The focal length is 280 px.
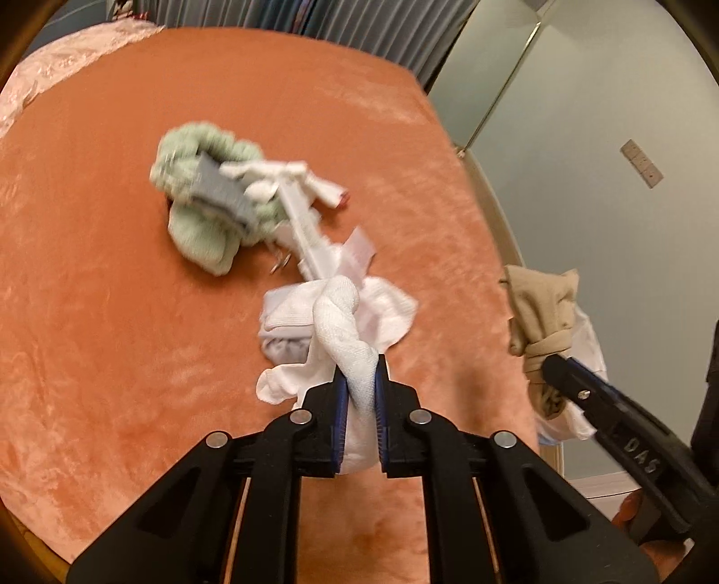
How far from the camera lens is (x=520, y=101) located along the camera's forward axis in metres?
1.29

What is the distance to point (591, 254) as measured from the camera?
88.5 cm

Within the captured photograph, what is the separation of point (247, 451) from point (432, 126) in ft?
2.59

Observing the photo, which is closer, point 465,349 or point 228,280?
point 228,280

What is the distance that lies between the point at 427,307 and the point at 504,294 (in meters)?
0.16

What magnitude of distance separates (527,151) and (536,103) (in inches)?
14.92

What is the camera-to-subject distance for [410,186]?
42.7cm

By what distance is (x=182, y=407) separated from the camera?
0.17 metres

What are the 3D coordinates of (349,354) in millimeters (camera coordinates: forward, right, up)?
(110, -4, -25)

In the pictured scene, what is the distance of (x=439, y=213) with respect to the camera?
0.42 m

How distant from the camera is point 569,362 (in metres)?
0.13

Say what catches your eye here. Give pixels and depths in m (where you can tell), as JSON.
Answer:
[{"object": "white sock", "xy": [342, 324], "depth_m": 0.119}, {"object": "orange bed cover", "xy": [90, 315]}, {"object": "green towel", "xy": [198, 225], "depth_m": 0.197}]

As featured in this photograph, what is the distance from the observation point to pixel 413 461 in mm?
62

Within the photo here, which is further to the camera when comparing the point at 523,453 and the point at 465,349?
the point at 465,349

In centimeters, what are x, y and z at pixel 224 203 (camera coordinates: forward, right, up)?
(18.3, -10.3, 6.7)

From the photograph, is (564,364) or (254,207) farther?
(254,207)

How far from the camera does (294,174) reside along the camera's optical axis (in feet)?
0.89

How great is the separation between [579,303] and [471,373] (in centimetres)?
104.1
